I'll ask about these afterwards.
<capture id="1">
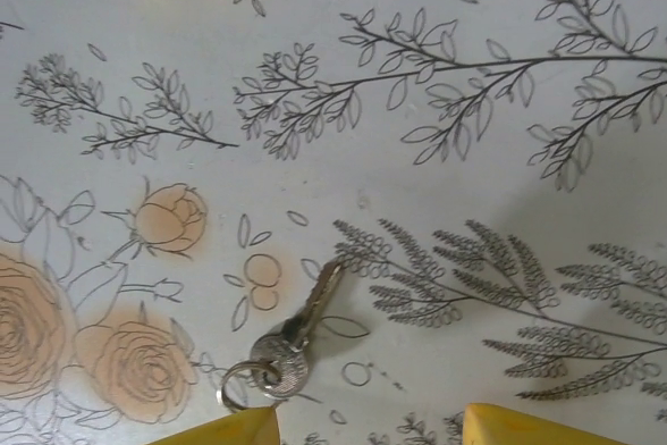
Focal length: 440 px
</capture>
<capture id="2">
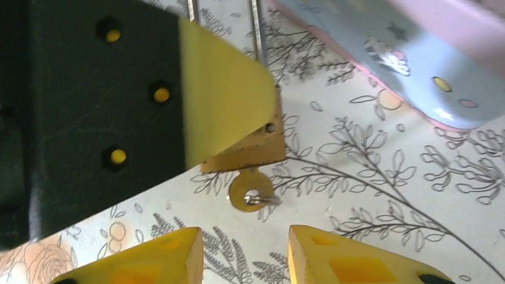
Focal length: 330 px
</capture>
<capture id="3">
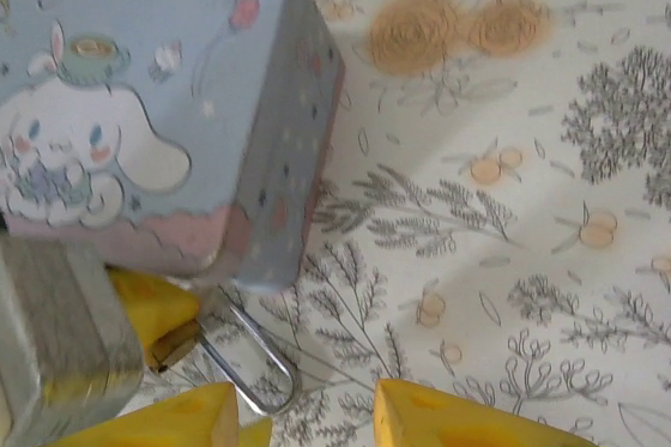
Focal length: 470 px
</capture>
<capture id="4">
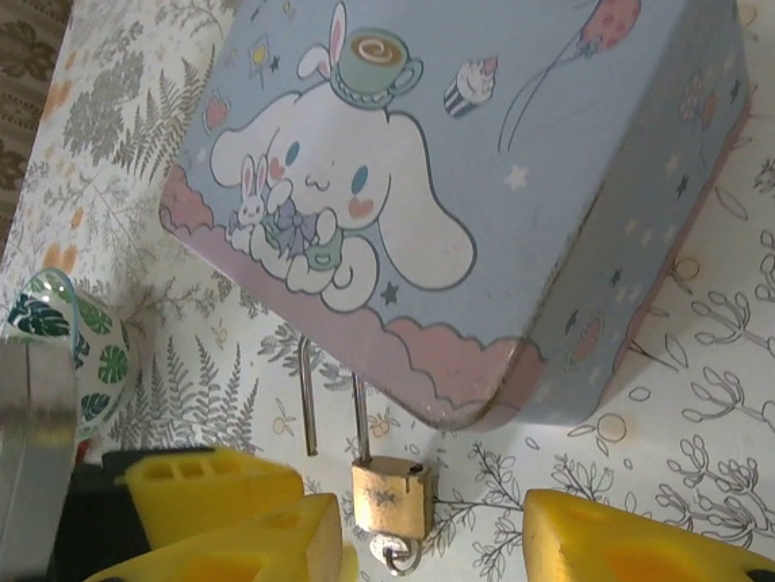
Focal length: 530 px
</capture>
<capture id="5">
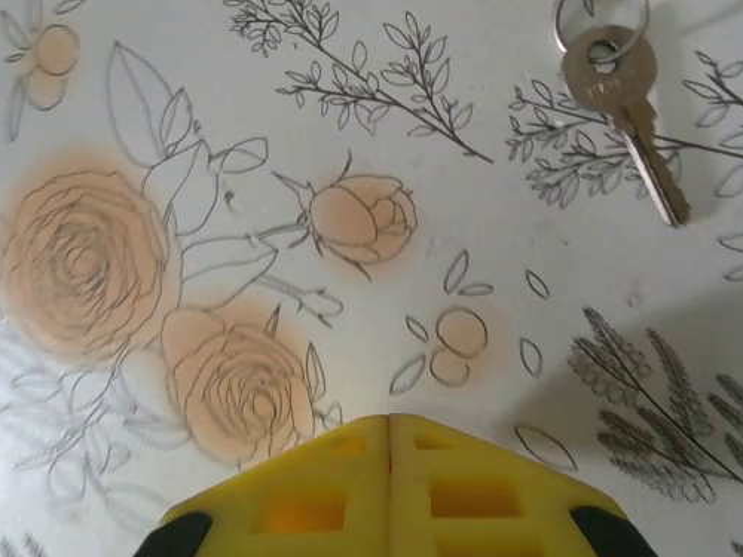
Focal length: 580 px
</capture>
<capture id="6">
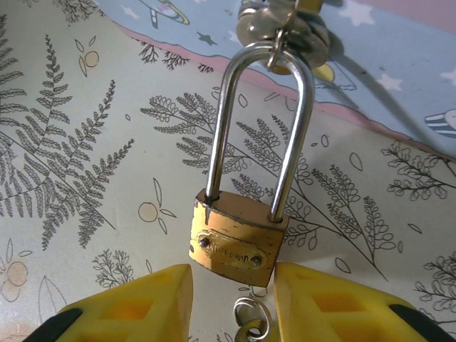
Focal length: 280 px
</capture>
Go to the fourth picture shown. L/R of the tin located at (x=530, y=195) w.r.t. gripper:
right
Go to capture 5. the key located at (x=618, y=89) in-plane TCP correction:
37 mm to the right, 52 mm up
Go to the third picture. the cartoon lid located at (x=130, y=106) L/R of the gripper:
left
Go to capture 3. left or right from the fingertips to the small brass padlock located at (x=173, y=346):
left
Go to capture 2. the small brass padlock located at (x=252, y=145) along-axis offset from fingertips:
21 mm
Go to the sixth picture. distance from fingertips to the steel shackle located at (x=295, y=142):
50 mm
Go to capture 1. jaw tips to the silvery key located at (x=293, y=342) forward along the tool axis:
16 mm
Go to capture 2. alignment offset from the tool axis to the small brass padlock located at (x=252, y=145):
3 mm to the right, 20 mm up
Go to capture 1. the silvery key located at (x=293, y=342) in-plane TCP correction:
18 mm to the left, 10 mm up
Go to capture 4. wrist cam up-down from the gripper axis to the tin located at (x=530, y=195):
47 mm up
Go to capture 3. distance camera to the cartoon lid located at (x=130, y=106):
174 mm
